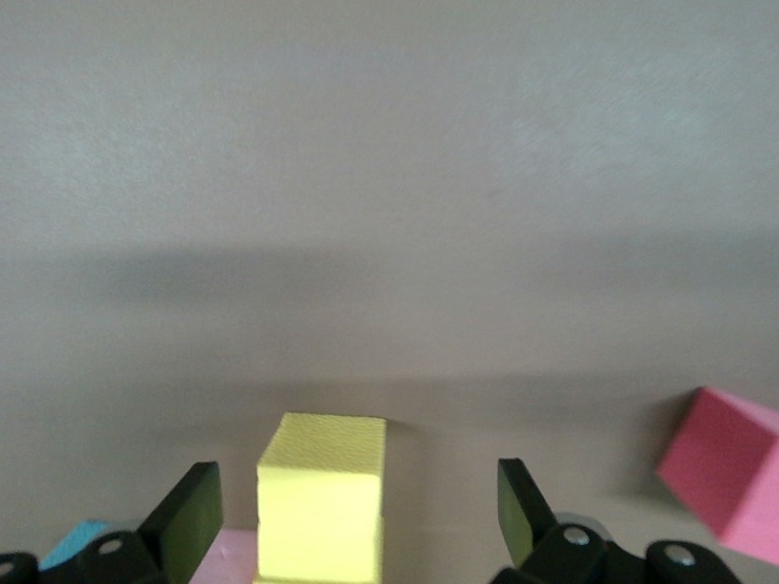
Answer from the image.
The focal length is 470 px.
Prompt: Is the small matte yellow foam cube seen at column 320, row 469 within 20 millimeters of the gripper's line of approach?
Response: no

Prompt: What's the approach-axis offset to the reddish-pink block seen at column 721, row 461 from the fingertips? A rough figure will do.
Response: Looks like 7 centimeters.

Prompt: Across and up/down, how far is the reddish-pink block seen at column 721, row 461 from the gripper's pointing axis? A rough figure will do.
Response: It's 18 centimeters right and 3 centimeters down.

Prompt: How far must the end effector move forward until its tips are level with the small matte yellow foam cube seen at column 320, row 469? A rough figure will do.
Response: Roughly 5 centimeters.

